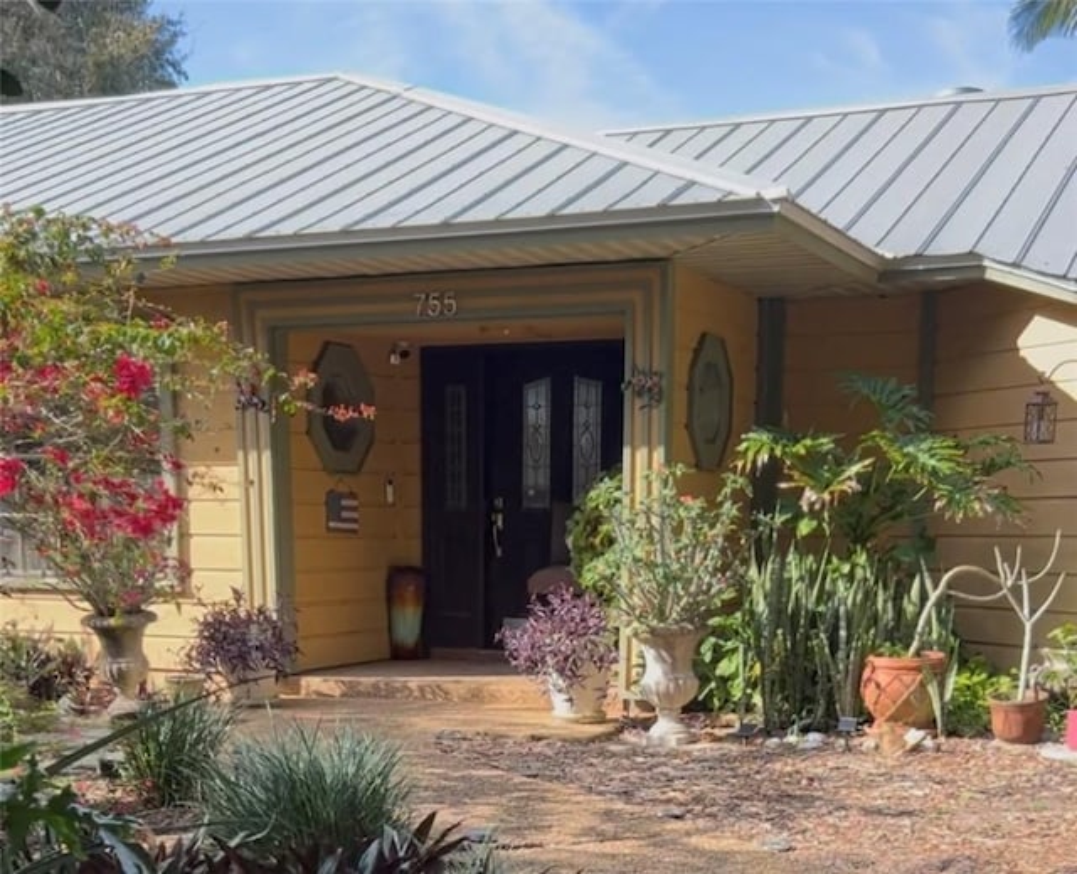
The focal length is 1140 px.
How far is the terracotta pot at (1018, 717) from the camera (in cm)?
575.4
